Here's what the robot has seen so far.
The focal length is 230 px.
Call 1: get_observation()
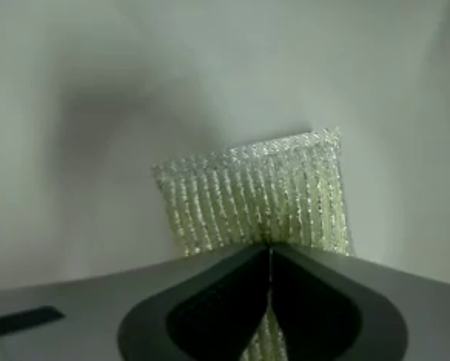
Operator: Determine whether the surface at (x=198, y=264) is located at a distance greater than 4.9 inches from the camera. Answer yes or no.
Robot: no
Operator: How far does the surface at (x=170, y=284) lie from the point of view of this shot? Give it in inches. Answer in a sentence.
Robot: The range from the camera to the surface at (x=170, y=284) is 3.0 inches.
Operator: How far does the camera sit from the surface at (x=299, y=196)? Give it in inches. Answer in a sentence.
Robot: The distance between the lens and the surface at (x=299, y=196) is 4.7 inches.
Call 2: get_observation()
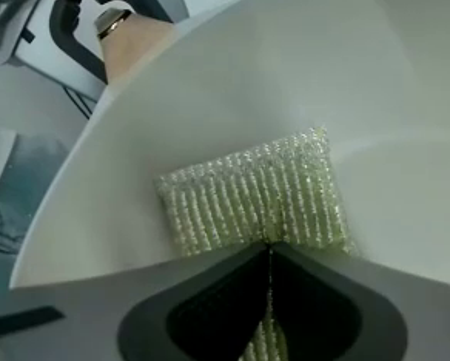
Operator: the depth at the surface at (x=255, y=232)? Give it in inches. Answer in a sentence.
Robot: The surface at (x=255, y=232) has a depth from the camera of 5.0 inches.
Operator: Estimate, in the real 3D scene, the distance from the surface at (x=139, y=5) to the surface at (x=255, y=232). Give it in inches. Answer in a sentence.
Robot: In the real scene, the surface at (x=139, y=5) and the surface at (x=255, y=232) are separated by 6.6 inches, point to point.
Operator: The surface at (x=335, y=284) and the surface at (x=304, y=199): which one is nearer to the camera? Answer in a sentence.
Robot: For the surface at (x=335, y=284) versus the surface at (x=304, y=199), closer to the camera is the surface at (x=335, y=284).
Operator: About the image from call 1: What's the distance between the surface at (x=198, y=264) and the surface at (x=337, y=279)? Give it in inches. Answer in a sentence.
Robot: The distance from the surface at (x=198, y=264) to the surface at (x=337, y=279) is 2.1 inches.
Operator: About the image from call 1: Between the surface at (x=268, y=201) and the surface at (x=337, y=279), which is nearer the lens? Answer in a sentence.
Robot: In the comparison between the surface at (x=337, y=279) and the surface at (x=268, y=201), the closer to the camera is the surface at (x=337, y=279).
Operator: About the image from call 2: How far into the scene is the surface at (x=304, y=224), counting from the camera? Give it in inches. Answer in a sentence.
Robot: Along the camera's viewing axis, the surface at (x=304, y=224) is 4.7 inches out.
